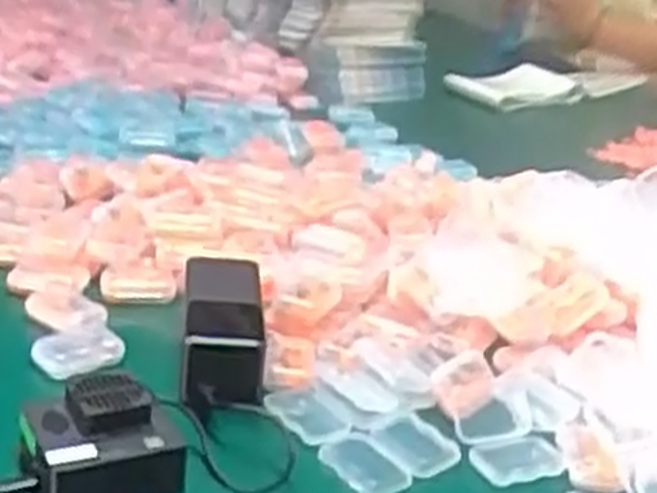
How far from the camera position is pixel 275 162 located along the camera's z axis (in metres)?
1.014

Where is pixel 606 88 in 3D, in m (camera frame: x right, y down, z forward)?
(0.388, -0.221, 1.476)

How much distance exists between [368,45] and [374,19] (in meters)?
0.039

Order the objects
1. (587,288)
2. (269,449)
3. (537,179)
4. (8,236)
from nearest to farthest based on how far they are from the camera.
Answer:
(269,449)
(587,288)
(8,236)
(537,179)

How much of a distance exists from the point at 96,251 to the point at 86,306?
73mm

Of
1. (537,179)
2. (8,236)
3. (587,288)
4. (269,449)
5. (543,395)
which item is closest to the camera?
(269,449)

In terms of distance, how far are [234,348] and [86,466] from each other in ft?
0.452

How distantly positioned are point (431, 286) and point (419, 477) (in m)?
0.173

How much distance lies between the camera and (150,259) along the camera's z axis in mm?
820

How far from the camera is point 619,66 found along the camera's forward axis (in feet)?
5.112

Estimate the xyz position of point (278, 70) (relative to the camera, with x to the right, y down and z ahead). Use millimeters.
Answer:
(-60, -209, 1253)

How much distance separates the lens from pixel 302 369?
0.710 meters

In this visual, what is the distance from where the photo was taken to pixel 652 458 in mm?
639

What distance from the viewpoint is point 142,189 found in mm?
939

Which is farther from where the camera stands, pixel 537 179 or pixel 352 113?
pixel 352 113

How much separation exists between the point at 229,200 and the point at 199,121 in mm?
247

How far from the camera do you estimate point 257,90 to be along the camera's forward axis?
1.260 m

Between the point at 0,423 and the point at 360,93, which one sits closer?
the point at 0,423

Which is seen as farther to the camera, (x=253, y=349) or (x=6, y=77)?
(x=6, y=77)

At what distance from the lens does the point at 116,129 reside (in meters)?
1.090

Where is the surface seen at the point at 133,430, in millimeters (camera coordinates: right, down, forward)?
(-109, 103, 590)

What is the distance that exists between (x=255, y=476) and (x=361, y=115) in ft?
2.268

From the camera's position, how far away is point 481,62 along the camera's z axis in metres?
1.408
